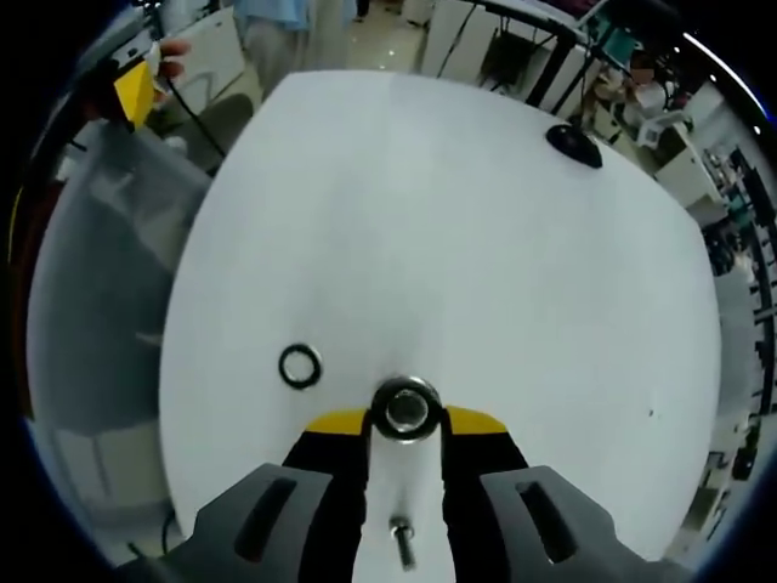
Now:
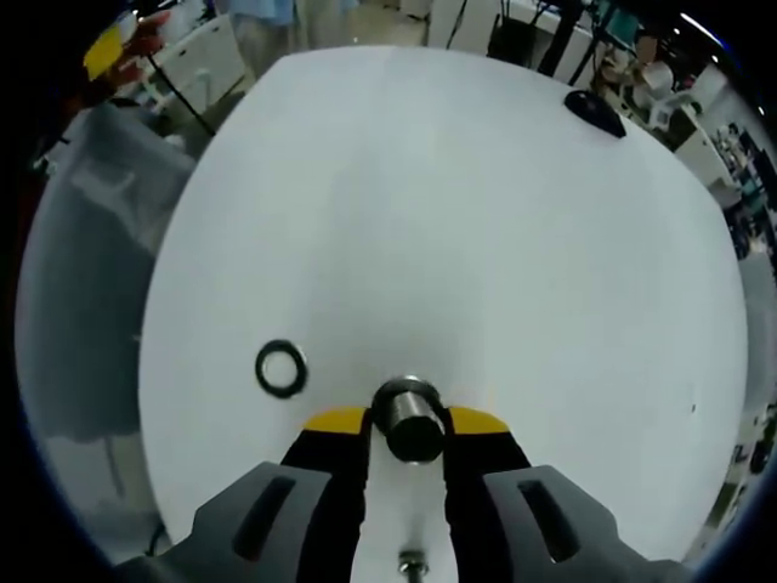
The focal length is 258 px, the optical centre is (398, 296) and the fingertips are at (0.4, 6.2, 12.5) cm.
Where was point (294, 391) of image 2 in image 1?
[309, 384]
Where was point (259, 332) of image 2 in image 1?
[271, 337]
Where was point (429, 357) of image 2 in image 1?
[425, 361]
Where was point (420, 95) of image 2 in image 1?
[415, 126]
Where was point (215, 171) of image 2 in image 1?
[229, 188]
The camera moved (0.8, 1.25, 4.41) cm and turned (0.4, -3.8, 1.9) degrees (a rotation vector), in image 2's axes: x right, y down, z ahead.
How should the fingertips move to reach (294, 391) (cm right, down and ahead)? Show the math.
Match in image 1: (309, 384)
Lens distortion: noticeable, but triangulation still works here
Corrected for the turn = (309, 384) rotated by (-0.4, 3.8, -1.9) degrees = (330, 387)
Parallax in x = 330 − 294 = 36 px
Pixels from centre = 330 − 398 = -68 px
Depth = (focal length × move right − pixels from centre × move ahead) ÷ parallax = (258 × 0.8 − (-68) × 4.41) ÷ 36 = (206.4 − (-299.88)) ÷ 36 = 506.28 ÷ 36 = 14.1 cm
Right of the camera ≈ -6.3 cm
Down from the camera ≈ 5.8 cm
Offset = (right, down, depth) − fingertips = (-6.3, 5.8, 14.1) − (0.4, 6.2, 12.5) = (-6.7, -0.4, 1.6) cm
If I closed now, would that point be between the fingertips? no
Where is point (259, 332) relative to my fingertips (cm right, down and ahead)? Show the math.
Match in image 1: (271, 337)
Lens distortion: too large to triangulate
Depth ≈ 14.0 cm
Right of the camera ≈ -8.5 cm
Down from the camera ≈ 2.2 cm
Offset = (right, down, depth) − fingertips = (-8.5, 2.2, 14.0) − (0.4, 6.2, 12.5) = (-8.9, -4.0, 1.5) cm
If I closed now, would that point be between the fingertips? no
